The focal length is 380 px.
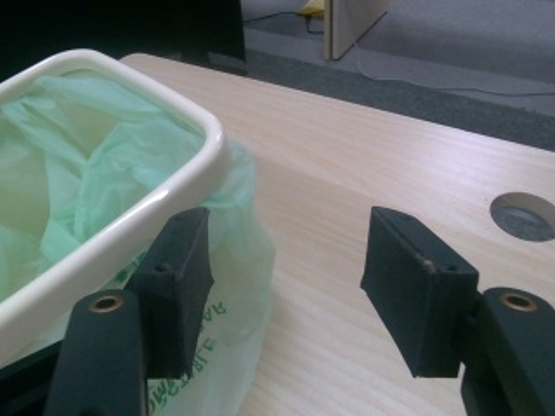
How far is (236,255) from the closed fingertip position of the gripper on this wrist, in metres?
0.084

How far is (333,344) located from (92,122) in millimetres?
208

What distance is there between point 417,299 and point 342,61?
1.772 meters

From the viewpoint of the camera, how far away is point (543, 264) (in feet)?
0.895

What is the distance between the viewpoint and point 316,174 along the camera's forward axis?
1.163ft

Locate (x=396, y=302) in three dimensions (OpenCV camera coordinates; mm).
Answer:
(27, 22, 88)

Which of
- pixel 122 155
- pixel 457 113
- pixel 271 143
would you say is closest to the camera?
pixel 122 155

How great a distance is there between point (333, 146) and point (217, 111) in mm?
150

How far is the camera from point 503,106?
1379 millimetres

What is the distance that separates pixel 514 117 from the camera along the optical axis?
1336 mm

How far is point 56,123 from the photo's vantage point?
225 mm

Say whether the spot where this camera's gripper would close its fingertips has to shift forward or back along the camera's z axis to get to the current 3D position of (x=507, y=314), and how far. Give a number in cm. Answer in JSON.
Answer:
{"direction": "back", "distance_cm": 4.7}

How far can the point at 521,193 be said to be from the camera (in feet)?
1.038

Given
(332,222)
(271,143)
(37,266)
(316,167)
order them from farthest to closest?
(271,143) > (316,167) > (332,222) > (37,266)

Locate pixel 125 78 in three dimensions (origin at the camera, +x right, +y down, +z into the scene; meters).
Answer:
(-0.088, -0.075, 0.213)

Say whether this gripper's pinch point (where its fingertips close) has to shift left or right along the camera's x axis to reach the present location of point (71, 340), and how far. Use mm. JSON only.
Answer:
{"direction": "left", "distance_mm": 33}

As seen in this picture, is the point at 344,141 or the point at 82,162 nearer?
the point at 82,162

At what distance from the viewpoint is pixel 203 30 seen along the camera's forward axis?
1.487 metres

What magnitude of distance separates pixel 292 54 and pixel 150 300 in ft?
6.142

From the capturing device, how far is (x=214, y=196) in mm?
167

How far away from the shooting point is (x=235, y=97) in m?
0.455

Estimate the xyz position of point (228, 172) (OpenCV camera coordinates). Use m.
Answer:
(-0.023, -0.016, 0.170)

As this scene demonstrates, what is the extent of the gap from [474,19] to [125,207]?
2110 mm

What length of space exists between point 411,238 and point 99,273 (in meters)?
0.109

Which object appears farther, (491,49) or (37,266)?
(491,49)

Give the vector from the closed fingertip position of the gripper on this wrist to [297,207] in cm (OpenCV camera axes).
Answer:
(1.5, -1.0, 21.7)

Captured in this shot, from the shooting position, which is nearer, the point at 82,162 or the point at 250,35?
the point at 82,162
